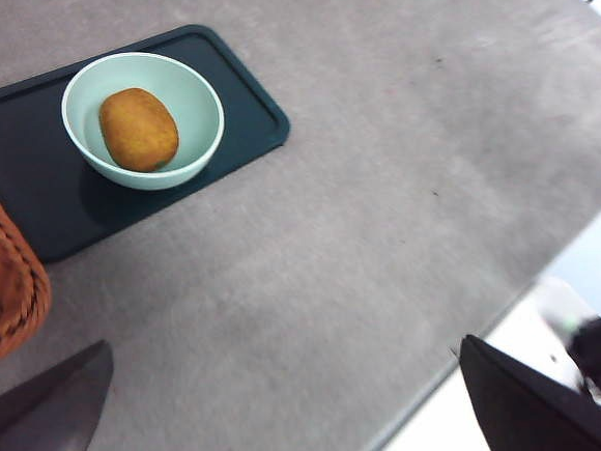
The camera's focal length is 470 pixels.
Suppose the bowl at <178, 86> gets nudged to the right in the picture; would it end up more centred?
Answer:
yes
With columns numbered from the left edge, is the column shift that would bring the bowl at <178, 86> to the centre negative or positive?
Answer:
positive
